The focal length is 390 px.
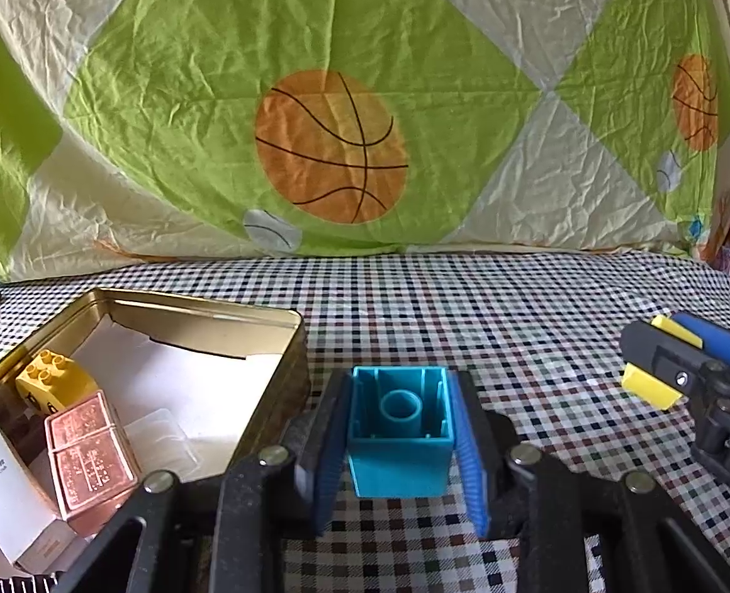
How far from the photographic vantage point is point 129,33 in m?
0.263

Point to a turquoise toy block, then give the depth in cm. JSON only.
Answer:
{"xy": [399, 431], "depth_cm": 11.9}

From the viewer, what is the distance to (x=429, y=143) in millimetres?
372

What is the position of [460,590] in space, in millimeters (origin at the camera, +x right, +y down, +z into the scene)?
(38, 129, 129)

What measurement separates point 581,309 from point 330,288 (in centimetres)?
25.6

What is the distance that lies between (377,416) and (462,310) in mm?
237

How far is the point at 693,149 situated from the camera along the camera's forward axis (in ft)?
1.307

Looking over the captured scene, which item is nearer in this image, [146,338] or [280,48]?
[146,338]

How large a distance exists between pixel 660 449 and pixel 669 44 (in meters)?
0.541

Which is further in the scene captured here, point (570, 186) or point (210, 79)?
point (570, 186)

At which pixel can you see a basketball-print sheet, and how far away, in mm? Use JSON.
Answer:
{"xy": [334, 75], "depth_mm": 326}

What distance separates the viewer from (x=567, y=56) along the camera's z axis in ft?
1.106

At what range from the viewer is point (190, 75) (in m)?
0.302

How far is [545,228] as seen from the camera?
443 mm

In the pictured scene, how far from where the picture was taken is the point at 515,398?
0.794 feet

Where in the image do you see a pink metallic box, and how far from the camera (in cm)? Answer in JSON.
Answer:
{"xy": [89, 458], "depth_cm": 12.8}

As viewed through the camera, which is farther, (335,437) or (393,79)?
(393,79)

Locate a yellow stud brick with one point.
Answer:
[53, 376]

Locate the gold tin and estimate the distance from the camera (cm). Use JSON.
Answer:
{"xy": [209, 311], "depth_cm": 25.5}

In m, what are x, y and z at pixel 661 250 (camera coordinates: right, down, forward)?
(0.464, -0.070, 0.471)

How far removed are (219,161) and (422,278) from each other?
24.3cm

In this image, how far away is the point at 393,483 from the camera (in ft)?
0.392

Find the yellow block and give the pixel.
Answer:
(649, 386)
